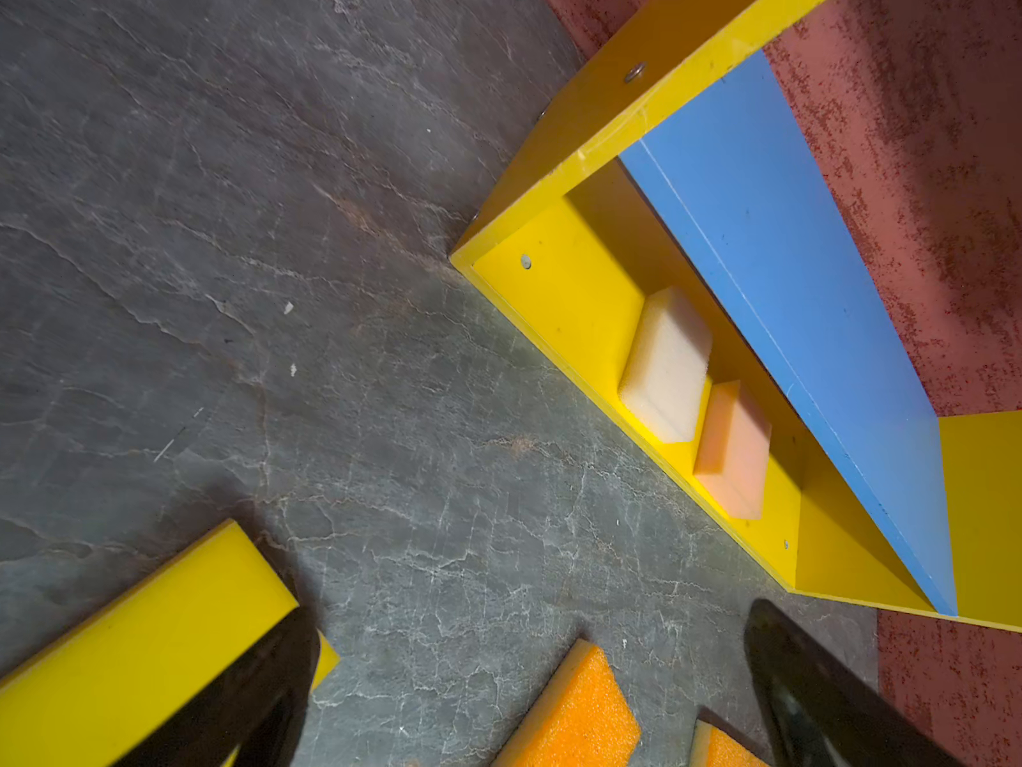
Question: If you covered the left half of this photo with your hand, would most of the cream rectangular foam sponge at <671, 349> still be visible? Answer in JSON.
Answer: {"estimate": "yes"}

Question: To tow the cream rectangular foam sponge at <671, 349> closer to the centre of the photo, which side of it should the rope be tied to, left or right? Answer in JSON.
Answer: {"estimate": "left"}

